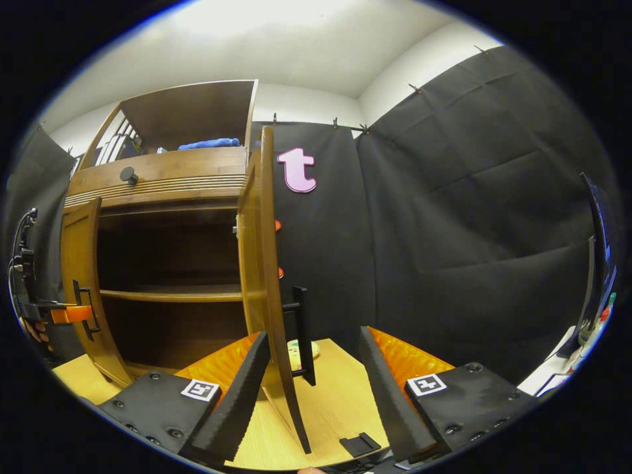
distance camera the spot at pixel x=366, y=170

The depth is 129.9cm.

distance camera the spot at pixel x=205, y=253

The depth is 74.9cm.

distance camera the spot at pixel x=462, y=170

The depth is 68.0cm.

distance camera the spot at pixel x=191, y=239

The depth is 73.8cm.

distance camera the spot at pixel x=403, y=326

The depth is 90.8cm.

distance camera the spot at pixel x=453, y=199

The depth is 73.6cm.

